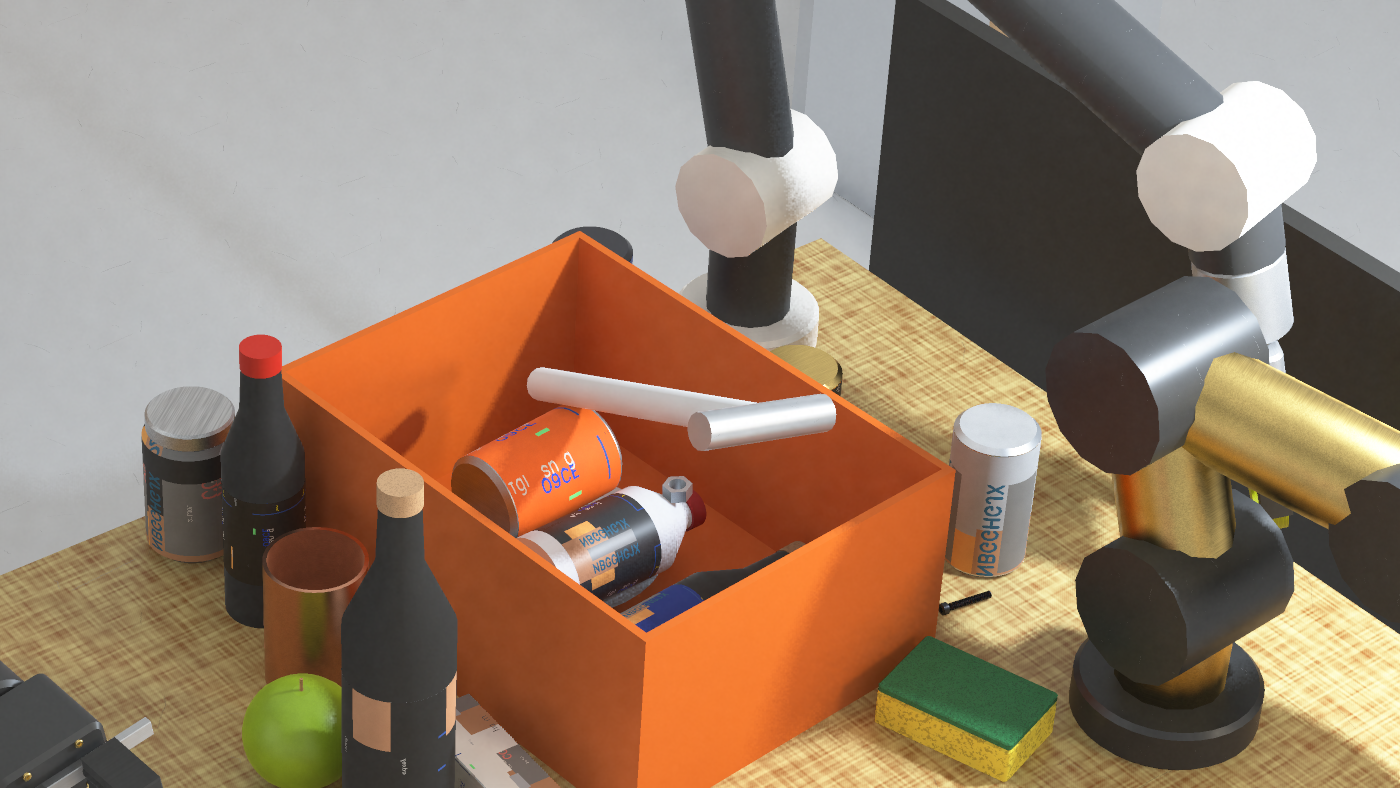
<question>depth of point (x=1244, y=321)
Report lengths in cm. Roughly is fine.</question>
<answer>239</answer>
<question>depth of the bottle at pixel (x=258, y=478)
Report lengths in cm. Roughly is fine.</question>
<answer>247</answer>
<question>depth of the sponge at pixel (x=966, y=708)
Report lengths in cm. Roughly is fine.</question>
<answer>247</answer>
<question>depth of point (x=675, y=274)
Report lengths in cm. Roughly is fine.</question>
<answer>412</answer>
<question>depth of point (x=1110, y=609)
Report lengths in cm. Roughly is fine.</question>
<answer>245</answer>
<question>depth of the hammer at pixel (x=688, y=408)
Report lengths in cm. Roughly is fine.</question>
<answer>244</answer>
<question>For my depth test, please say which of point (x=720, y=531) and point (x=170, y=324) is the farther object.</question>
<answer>point (x=170, y=324)</answer>
